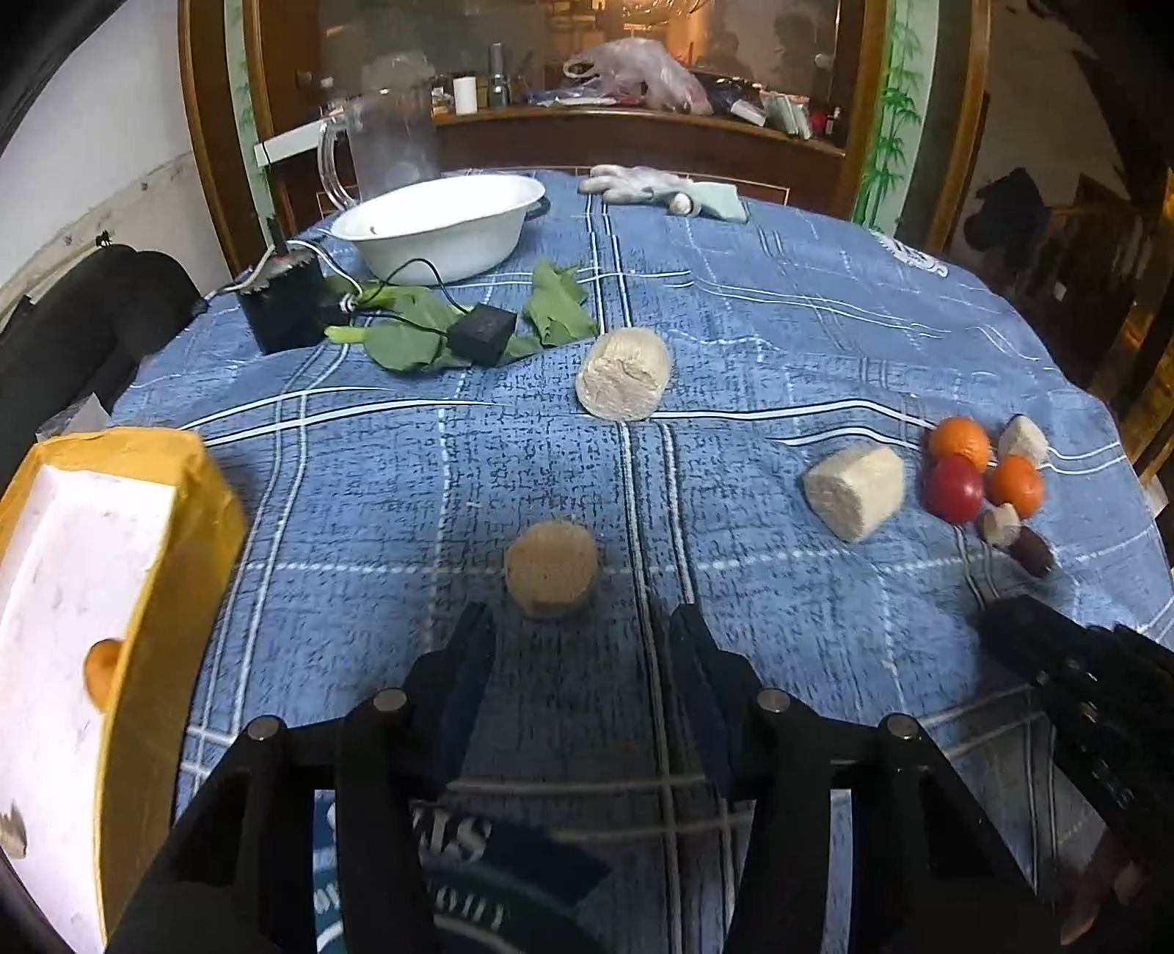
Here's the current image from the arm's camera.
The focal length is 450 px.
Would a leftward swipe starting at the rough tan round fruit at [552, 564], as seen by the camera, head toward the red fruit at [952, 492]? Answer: no
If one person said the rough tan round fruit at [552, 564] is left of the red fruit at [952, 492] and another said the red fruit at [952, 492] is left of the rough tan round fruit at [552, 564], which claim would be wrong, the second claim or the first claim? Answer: the second claim
